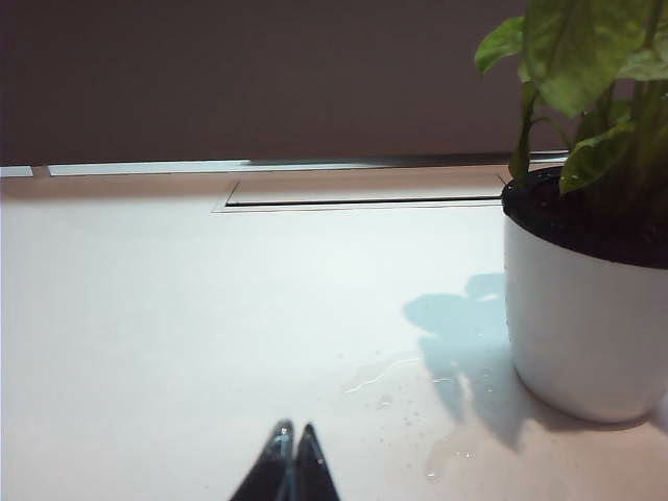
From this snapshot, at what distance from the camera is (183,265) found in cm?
48.4

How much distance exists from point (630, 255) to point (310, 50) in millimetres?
535

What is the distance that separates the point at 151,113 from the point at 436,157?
0.425m

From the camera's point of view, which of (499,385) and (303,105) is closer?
(499,385)

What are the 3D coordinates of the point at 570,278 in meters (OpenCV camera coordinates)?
(0.114, 0.013, 0.238)

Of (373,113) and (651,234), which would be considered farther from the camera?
(373,113)

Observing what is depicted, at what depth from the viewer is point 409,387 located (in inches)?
12.79

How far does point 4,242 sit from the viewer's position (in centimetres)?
54.4

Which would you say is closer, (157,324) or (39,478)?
(39,478)

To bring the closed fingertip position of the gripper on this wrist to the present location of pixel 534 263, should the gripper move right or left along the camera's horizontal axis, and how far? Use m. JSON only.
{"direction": "right", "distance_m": 0.112}

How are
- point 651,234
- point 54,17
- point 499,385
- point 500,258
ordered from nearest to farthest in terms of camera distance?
point 651,234, point 499,385, point 500,258, point 54,17

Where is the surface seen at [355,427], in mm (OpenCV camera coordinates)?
(8, 110, 297)

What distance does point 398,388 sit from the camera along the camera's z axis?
12.77 inches

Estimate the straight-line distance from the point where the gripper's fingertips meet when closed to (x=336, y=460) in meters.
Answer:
0.200

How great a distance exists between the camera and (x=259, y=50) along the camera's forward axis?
25.42 inches

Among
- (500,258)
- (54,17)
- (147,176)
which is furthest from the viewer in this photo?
(147,176)

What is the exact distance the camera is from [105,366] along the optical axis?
1.164ft

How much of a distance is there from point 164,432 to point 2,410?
0.119 meters

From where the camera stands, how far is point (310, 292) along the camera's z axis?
433mm

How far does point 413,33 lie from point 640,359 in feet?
1.694

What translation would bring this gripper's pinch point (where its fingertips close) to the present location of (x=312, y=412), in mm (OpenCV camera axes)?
(-10, 67, 214)

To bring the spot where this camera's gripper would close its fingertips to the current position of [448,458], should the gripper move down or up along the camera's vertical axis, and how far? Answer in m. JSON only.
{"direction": "down", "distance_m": 0.082}

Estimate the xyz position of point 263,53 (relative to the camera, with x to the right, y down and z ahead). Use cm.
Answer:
(-10.8, -27.0, 64.8)

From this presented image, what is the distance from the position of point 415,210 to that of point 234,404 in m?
0.351

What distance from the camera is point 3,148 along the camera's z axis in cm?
72.3

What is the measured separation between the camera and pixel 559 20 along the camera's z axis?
0.616ft

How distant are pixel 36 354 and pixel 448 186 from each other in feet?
1.660
